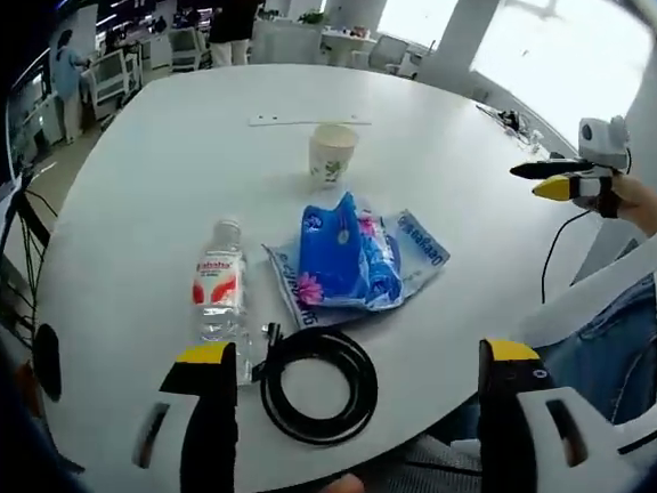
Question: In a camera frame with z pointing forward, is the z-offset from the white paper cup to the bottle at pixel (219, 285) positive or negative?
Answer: negative

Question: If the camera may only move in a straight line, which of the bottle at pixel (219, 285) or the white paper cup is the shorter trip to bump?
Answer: the bottle

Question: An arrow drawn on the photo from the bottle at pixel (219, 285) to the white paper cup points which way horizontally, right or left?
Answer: right

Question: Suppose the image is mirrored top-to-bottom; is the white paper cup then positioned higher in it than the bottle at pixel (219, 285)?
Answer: no

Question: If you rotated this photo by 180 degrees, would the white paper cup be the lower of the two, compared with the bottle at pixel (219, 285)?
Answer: yes

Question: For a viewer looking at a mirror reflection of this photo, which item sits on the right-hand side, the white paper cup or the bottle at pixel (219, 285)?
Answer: the bottle

